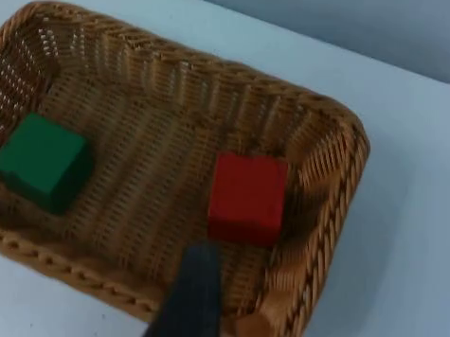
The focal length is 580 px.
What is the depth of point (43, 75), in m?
0.49
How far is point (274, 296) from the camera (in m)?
0.39
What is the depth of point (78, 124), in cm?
47.4
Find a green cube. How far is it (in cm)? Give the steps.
Pixel: (44, 164)
Opposite edges: (10, 137), (81, 188)
Apparent span = sqrt((81 - 10)^2 + (188 - 137)^2) = 87 px
True span ≈ 6.5 cm
Depth = focal length * true span / apparent span = 580 * 6.5 / 87 = 43.3 cm
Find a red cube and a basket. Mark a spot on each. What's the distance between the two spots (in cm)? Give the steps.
Red cube: at (248, 189), depth ≈ 39.0 cm
Basket: at (157, 105), depth ≈ 47.9 cm
Difference across the image ≈ 8.9 cm
Depth difference = 47.9 - 39.0 = 8.9 cm
Total distance = sqrt(difference across the image^2 + depth difference^2) = sqrt(8.9^2 + 8.9^2) = 12.6 cm
